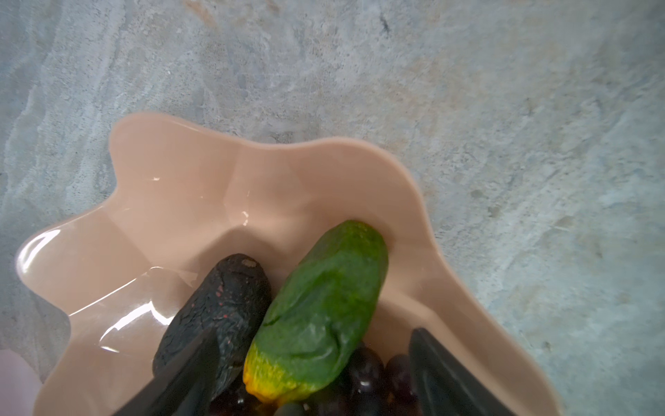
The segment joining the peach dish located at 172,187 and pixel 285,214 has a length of 61 mm.
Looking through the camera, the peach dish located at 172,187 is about 124 mm away.
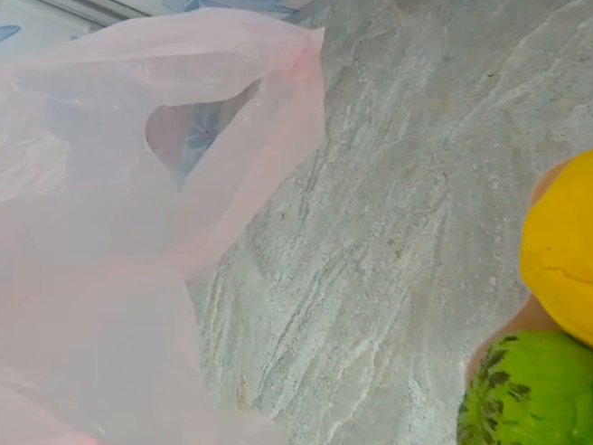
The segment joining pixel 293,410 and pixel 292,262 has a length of 133 mm.
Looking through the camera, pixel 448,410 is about 400 mm away.
